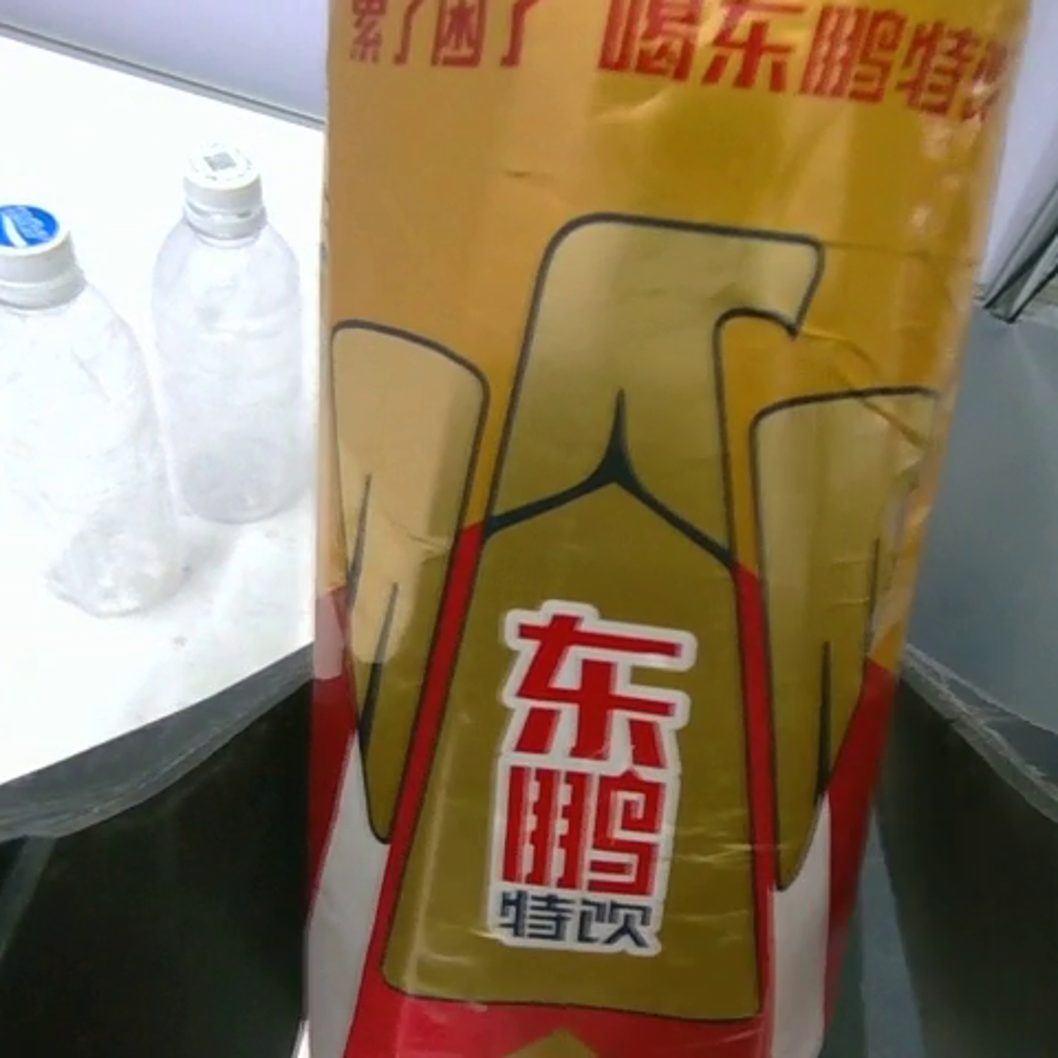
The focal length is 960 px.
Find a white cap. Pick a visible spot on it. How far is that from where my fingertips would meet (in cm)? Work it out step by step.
Where the fingertips would meet: pixel (616, 649), depth ≈ 14.9 cm
White cap: pixel (20, 241), depth ≈ 32.2 cm
Forward = object depth - fingertip depth = 32.2 - 14.9 = 17.3 cm
Right of the fingertips ≈ -20.9 cm
Down from the fingertips ≈ -11.9 cm
Straight-line distance = √(forward² + right² + down²) = √(17.3² + (-20.9)² + (-11.9)²) = 29.6 cm
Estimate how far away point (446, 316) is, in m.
0.08
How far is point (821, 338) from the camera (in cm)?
8.0
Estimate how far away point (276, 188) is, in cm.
71.0
